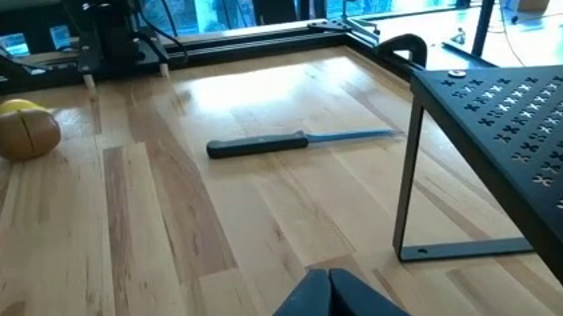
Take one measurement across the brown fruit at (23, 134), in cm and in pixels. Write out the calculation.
Physical size ≈ 4.8 cm
Edge pixels: (18, 111), (29, 158)
Apparent size = √((29 − 18)² + (158 − 111)²) = 48 px
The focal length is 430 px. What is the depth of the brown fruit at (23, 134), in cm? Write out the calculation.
Depth = focal length × physical size ÷ apparent size = 430 × 4.8 ÷ 48 = 43.0 cm
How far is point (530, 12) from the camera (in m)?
3.952
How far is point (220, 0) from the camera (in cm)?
333.8
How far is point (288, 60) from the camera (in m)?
0.692
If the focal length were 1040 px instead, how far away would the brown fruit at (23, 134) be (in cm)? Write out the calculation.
Depth = focal length × physical size ÷ apparent size = 1040 × 4.8 ÷ 48 = 104.0 cm
